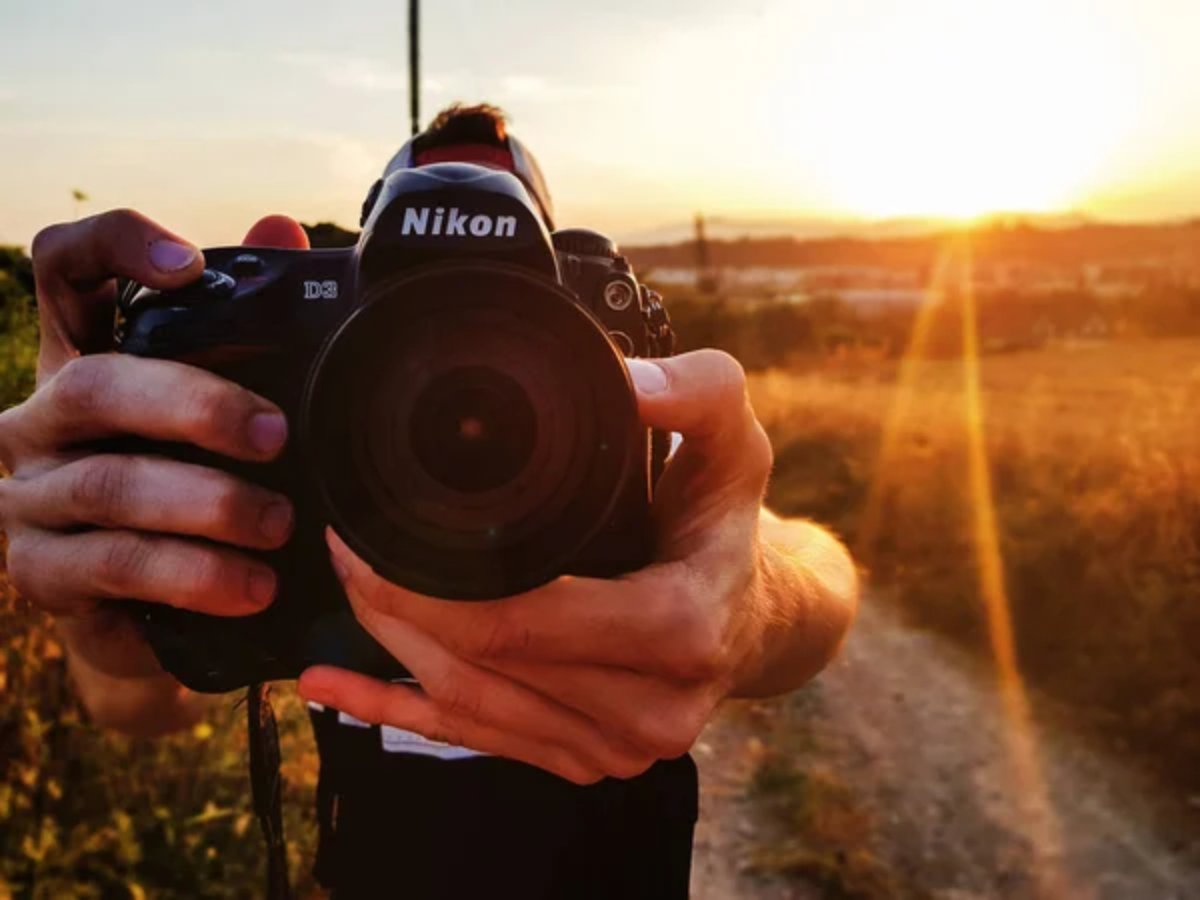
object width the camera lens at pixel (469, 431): 91 millimetres
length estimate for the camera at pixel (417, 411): 170 millimetres
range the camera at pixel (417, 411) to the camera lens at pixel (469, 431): 16 millimetres
